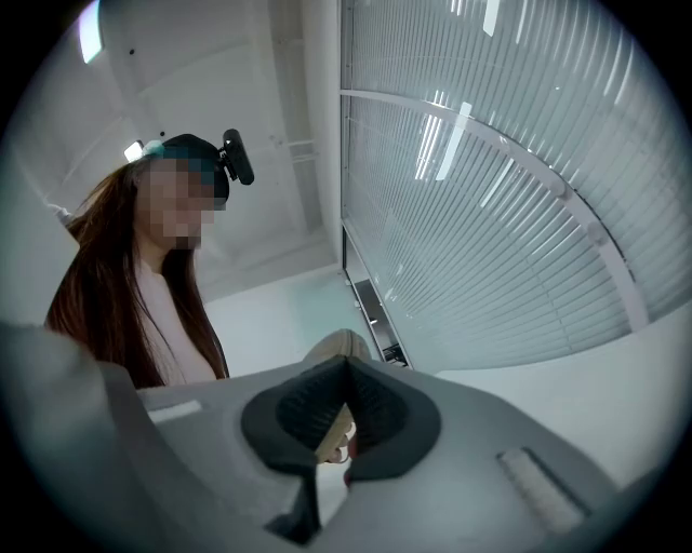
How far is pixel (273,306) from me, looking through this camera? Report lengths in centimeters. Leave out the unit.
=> 194.6
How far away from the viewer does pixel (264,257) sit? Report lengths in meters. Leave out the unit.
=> 2.569
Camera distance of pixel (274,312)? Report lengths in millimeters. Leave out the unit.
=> 1904
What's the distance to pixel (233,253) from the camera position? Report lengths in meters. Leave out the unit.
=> 2.483
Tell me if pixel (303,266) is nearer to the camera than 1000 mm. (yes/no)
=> no
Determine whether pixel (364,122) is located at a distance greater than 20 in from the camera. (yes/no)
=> yes
